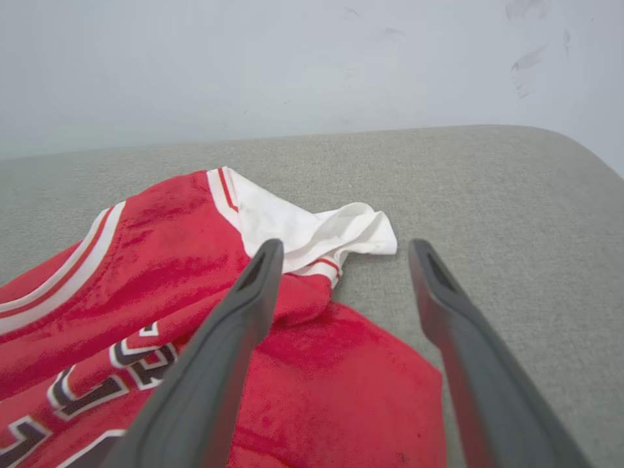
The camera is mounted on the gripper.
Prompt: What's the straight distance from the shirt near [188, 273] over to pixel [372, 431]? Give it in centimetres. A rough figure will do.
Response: 14 centimeters

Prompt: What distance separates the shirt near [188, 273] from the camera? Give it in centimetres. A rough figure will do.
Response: 20 centimeters

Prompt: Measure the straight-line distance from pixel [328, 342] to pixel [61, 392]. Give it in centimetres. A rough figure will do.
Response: 13 centimeters

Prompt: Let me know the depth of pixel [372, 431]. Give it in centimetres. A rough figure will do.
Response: 13 centimeters

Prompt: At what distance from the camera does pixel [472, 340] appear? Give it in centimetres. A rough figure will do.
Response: 7 centimeters

